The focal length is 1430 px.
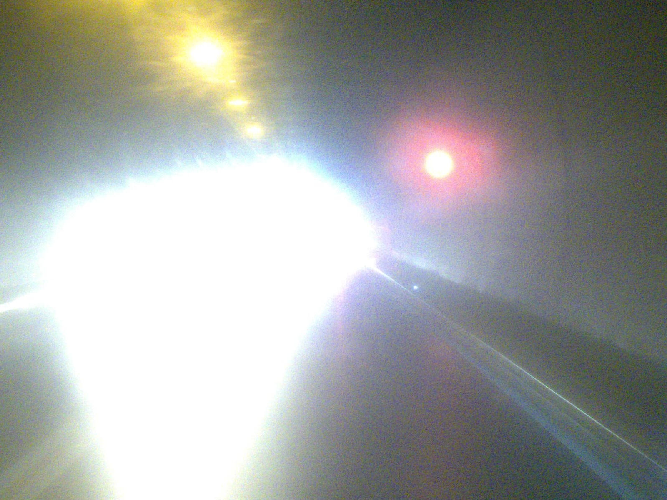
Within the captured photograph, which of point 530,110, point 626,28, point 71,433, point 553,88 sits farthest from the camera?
point 530,110

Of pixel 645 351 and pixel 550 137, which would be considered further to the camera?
pixel 550 137

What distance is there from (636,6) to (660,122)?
4.23 ft

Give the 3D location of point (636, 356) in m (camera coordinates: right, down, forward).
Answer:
(3.08, 1.07, 14.54)

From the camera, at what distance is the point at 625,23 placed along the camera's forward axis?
15.7 m

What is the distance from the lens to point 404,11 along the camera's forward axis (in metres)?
23.8

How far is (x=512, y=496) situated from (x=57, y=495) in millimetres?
2553

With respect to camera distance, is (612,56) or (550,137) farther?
(550,137)

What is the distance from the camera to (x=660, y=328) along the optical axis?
14572mm

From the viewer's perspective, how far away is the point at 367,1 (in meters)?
22.6

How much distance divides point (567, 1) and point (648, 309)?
4863 millimetres

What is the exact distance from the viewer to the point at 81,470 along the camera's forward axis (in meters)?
8.78

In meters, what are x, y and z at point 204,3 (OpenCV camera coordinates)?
(-1.99, -3.78, 21.98)

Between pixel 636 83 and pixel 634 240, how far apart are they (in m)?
1.80

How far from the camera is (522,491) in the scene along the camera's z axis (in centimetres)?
816

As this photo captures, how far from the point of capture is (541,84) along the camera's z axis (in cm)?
2206

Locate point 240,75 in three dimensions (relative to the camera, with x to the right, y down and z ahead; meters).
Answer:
(-2.15, -4.01, 33.05)

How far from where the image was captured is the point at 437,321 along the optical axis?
22.6 m

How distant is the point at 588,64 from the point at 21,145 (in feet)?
56.1

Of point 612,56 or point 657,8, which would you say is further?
point 612,56

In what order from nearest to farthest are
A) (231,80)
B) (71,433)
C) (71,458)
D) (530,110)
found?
(71,458)
(71,433)
(530,110)
(231,80)

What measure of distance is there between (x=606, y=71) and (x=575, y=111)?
2678 millimetres

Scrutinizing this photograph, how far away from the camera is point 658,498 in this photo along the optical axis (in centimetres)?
768
